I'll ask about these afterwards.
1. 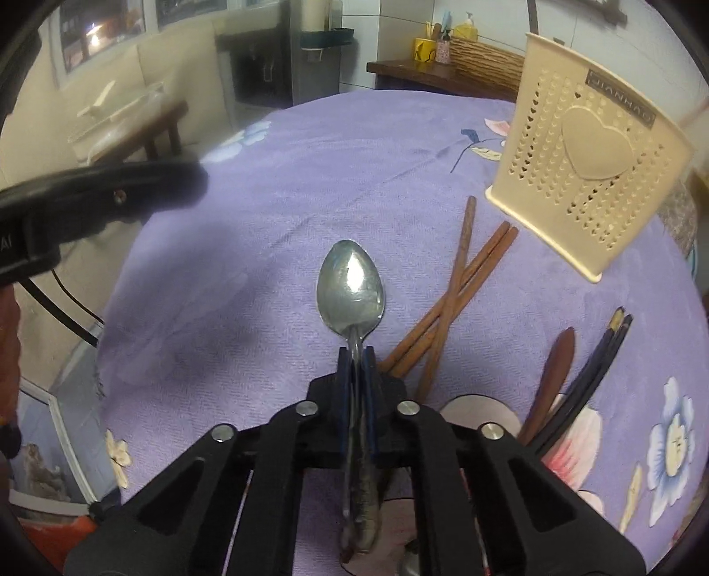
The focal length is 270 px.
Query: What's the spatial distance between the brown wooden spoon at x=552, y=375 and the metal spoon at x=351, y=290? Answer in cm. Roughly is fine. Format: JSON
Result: {"value_cm": 12}
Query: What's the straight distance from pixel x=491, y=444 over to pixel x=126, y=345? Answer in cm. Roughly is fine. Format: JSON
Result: {"value_cm": 20}
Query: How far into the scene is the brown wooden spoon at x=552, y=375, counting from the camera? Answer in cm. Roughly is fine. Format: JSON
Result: {"value_cm": 12}
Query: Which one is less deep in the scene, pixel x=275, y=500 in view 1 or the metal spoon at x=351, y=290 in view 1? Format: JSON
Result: {"value": "pixel x=275, y=500 in view 1"}
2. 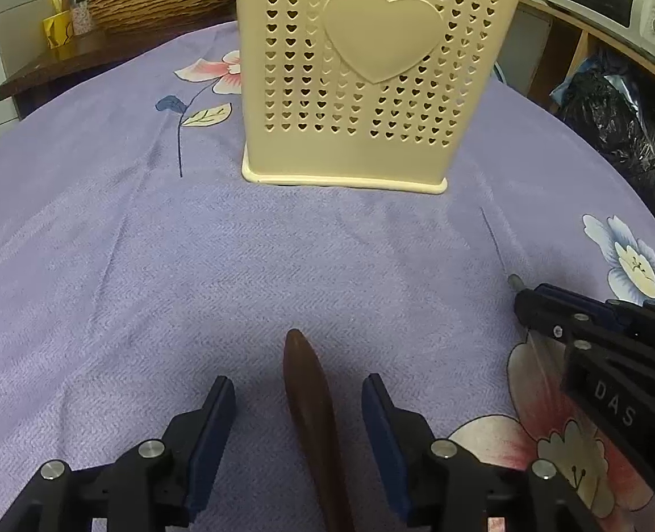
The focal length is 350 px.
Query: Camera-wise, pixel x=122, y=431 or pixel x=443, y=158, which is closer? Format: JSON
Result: {"value": "pixel x=122, y=431"}
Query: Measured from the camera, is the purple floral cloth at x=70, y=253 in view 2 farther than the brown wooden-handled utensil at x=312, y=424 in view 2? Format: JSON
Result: {"value": true}
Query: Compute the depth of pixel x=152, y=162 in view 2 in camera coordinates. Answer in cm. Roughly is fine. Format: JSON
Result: {"value_cm": 20}
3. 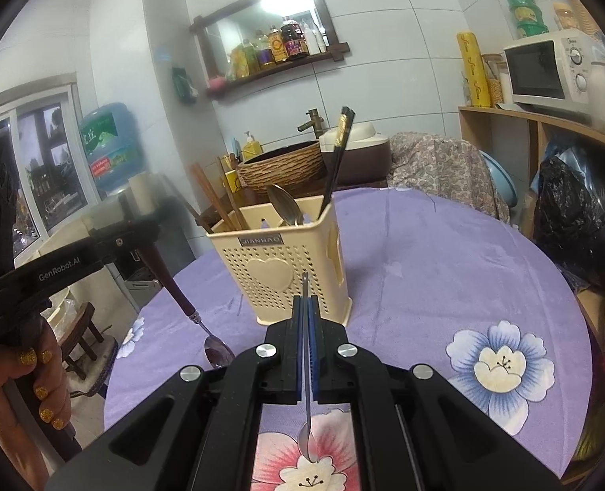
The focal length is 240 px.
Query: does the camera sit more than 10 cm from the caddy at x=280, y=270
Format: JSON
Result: {"value": true}
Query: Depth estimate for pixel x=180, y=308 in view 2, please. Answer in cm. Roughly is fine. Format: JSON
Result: {"value_cm": 14}
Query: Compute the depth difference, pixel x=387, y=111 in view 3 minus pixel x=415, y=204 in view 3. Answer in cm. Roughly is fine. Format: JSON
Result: {"value_cm": 51}
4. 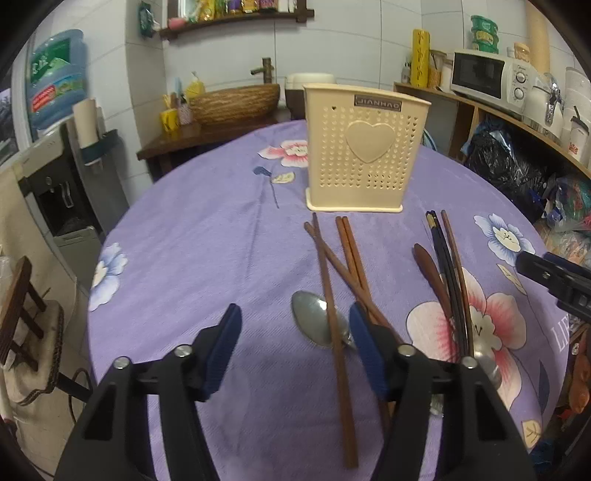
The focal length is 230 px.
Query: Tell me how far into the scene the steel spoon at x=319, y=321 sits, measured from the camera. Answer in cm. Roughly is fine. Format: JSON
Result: {"value_cm": 17}
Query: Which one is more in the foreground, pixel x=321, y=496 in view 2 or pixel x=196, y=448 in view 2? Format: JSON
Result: {"value": "pixel x=196, y=448 in view 2"}
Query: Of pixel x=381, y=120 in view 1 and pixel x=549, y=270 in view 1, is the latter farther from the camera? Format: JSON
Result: {"value": false}
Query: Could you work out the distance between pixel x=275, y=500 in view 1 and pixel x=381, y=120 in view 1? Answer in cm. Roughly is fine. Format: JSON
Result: {"value_cm": 37}
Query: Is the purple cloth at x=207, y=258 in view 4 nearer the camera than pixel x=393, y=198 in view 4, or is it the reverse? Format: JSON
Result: {"value": "purple cloth at x=207, y=258 in view 4"}
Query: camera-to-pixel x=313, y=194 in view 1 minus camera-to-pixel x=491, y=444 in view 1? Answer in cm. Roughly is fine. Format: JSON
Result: {"value_cm": 15}
